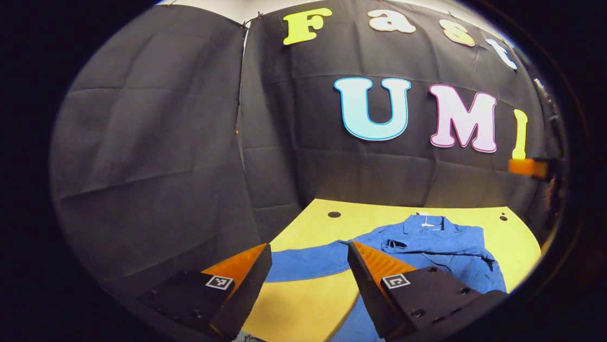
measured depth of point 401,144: 62.7 centimetres.
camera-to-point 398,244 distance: 40.8 centimetres.
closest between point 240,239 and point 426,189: Point 426,189.
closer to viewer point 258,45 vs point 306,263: Point 306,263.
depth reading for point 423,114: 54.6 centimetres.
